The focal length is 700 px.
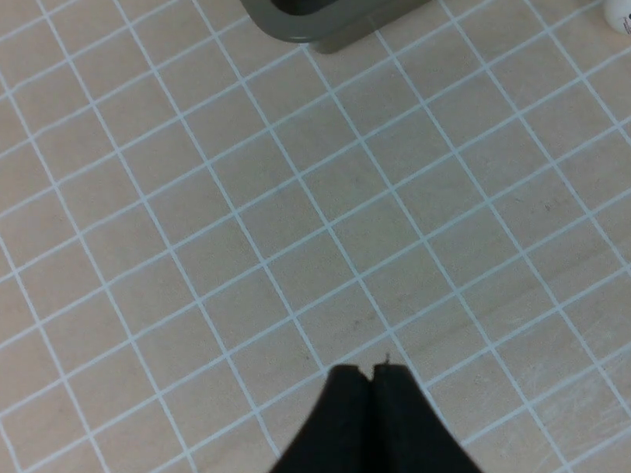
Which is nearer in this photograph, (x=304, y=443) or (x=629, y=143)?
(x=304, y=443)

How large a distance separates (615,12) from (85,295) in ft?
1.247

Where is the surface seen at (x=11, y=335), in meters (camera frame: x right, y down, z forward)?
(-0.194, 0.064, 0.463)

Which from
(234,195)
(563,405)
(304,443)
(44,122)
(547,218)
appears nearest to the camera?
(304,443)

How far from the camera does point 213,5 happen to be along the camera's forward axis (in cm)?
49.8

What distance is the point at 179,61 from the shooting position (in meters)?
0.491

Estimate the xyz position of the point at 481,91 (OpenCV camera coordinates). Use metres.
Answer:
(0.109, -0.096, 0.457)

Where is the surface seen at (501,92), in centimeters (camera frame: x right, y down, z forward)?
(12.2, -9.5, 45.5)

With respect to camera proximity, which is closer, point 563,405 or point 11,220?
point 563,405

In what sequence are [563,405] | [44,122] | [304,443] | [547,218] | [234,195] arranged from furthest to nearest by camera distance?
[44,122] → [234,195] → [547,218] → [563,405] → [304,443]

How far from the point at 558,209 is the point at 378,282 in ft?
0.400

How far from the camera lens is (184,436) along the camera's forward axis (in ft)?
1.419

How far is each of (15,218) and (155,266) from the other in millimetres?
103

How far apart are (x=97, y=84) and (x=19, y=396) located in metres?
0.213

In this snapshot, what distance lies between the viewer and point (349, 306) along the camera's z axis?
43.7 centimetres

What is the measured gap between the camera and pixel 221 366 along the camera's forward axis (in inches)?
17.30

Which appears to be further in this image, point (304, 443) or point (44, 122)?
point (44, 122)

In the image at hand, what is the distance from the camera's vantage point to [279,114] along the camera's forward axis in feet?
1.550

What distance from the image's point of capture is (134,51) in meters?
0.497

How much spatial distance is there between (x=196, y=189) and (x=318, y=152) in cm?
8.4

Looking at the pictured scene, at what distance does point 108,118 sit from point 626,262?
0.351 m

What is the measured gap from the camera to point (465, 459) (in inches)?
3.32

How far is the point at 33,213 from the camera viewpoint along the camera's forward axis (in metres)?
0.480
